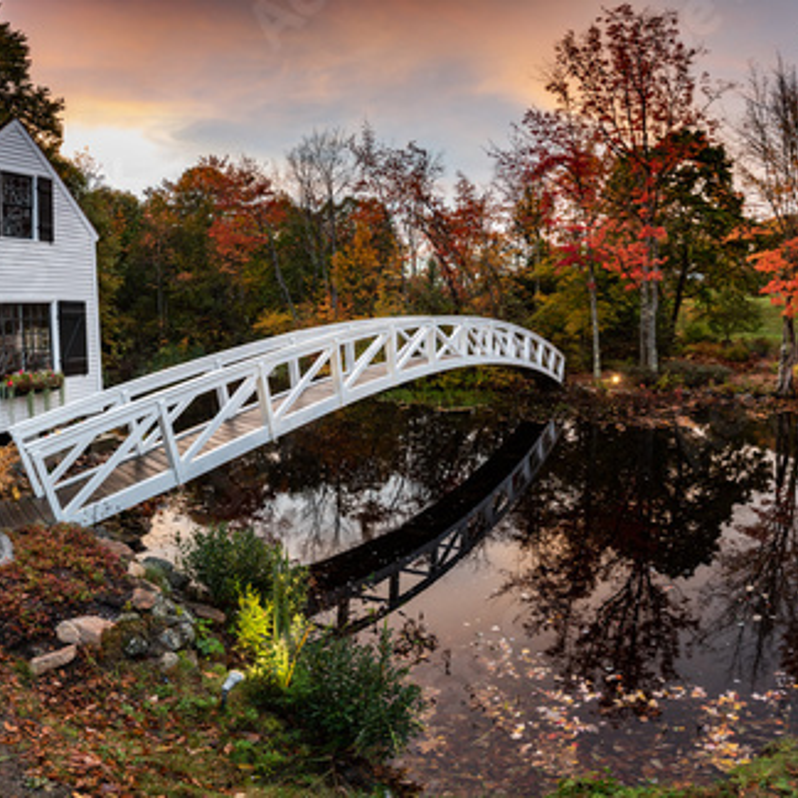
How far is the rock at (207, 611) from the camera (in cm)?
646.1
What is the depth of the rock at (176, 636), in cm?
560.9
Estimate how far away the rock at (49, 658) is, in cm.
482.4
